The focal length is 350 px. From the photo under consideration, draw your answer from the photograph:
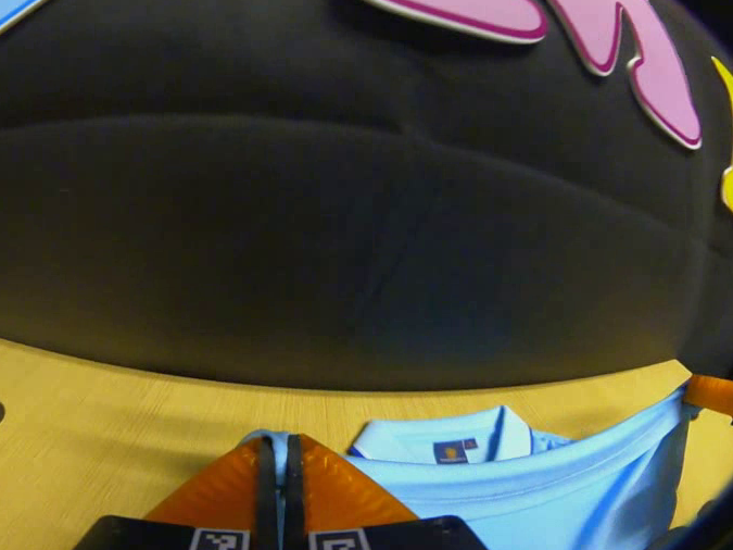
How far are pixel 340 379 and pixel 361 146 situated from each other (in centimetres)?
21.6

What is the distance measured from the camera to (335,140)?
0.498ft

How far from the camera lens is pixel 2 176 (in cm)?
11.3

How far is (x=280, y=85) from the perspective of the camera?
0.131 metres

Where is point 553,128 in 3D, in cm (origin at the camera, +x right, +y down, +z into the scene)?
(11.1, -9.1, 16.0)

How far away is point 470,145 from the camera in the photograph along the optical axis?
162 mm

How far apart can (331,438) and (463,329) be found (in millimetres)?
145

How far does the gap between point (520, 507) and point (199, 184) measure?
321 millimetres

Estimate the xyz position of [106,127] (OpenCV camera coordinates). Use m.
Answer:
(-0.122, -0.086, 0.121)

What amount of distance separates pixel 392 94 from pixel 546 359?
31.3 cm

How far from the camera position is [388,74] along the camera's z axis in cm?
13.5

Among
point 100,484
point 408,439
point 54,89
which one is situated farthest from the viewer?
point 408,439

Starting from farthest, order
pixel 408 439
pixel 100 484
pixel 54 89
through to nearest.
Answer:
pixel 408 439
pixel 100 484
pixel 54 89

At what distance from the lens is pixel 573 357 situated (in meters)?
0.329

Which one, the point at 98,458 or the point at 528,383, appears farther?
the point at 528,383

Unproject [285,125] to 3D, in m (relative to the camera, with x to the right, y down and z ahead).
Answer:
(-0.034, -0.079, 0.144)

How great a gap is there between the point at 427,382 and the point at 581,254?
7.30 inches

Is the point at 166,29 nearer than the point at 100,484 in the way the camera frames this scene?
Yes

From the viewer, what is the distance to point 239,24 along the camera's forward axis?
4.15 inches

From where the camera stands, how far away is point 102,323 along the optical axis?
207 mm

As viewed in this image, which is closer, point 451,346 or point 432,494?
point 432,494

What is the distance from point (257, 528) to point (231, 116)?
17.7 centimetres

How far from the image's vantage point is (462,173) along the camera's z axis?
0.567 feet
